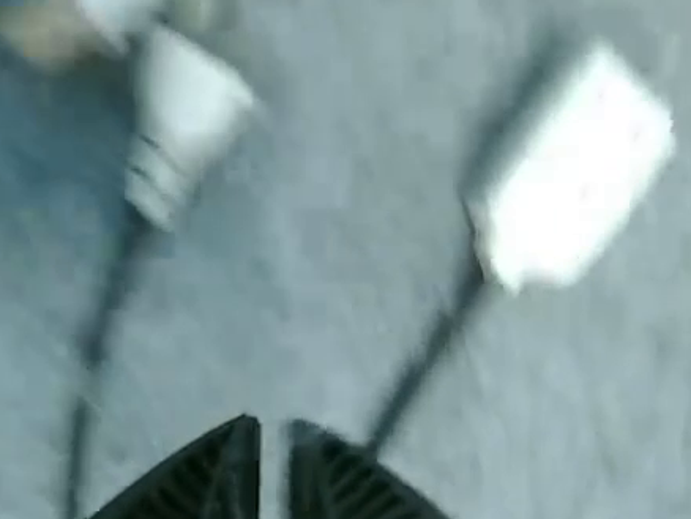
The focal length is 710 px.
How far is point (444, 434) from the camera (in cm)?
19.8
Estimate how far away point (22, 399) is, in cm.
17.6
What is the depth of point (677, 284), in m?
0.211
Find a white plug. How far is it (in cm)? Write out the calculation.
Location: (194, 103)
Opposite edges: (126, 193), (212, 56)
Size in pixels = sqrt((212 - 126)^2 + (193 - 56)^2) = 162 px
True size ≈ 4.1 cm
Distance from the camera = focal length * true size / size in pixels = 710 * 4.1 / 162 = 18.0 cm
